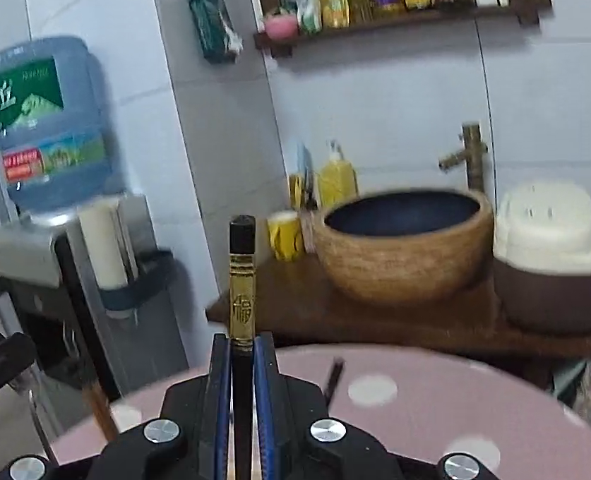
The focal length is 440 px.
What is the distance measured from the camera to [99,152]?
893 millimetres

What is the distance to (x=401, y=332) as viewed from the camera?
0.73 metres

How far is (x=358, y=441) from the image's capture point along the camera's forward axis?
0.255ft

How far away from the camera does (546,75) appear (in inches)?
33.75

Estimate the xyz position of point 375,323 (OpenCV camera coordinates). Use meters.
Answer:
(0.146, 0.149, 0.764)

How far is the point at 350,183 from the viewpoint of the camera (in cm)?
114.3

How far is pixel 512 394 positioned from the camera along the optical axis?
518 mm

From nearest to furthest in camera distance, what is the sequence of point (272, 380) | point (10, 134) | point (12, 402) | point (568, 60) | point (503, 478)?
point (272, 380) → point (503, 478) → point (10, 134) → point (568, 60) → point (12, 402)

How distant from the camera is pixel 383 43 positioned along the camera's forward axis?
100.1 cm

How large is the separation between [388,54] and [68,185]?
82.0 centimetres

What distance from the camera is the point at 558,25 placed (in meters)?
0.79

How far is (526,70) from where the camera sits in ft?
2.87

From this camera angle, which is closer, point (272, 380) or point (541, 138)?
point (272, 380)

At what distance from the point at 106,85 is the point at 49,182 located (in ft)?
0.91

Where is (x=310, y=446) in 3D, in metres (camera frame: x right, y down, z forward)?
(0.004, 0.040, 0.078)

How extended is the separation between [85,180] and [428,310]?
0.75m

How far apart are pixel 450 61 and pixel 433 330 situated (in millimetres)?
644

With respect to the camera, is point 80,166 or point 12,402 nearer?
point 80,166

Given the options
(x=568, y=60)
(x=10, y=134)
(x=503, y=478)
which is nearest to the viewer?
(x=503, y=478)

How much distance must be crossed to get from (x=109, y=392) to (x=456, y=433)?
2.472ft

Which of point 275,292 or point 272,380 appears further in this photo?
point 275,292

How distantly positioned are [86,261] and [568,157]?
3.724ft

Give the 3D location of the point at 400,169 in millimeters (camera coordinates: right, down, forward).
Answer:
(276, -183, 1106)
